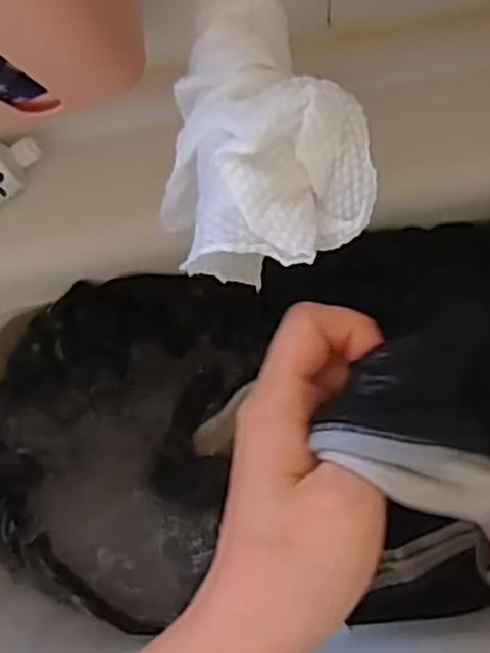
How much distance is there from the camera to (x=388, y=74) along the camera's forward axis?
1.781ft

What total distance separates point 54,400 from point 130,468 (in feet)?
0.248

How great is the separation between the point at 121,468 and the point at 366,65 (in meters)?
0.346

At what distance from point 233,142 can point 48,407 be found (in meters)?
0.364

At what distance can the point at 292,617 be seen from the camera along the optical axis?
0.244 meters

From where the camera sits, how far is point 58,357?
0.571 meters

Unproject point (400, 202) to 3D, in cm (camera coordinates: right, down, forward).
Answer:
(12.0, -9.6, 56.3)

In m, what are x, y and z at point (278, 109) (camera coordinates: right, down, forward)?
(0.011, -0.074, 0.250)

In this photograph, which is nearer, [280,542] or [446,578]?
[280,542]

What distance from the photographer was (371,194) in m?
0.267

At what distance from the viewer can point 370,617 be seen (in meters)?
0.508

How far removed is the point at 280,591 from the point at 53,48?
0.942 feet

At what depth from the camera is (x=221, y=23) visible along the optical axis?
0.906 ft

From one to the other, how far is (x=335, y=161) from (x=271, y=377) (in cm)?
8.1

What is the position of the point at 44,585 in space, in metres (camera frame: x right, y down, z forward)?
(-0.137, 0.177, 0.534)

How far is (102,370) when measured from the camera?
566 mm

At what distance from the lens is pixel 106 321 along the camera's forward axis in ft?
1.853

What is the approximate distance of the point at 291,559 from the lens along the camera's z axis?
245 mm

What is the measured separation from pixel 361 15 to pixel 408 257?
0.583 feet
